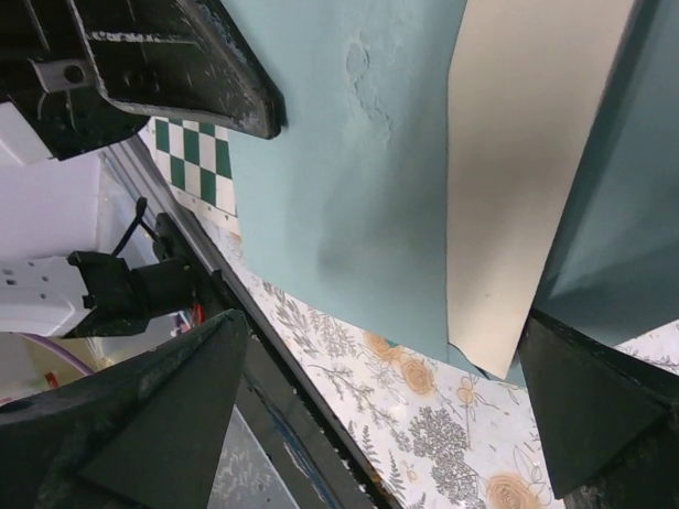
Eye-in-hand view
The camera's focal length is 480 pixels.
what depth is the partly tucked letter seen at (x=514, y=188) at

0.090 meters

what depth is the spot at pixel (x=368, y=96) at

0.106 meters

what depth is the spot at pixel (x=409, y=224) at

0.115 meters

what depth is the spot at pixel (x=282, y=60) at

0.125 meters

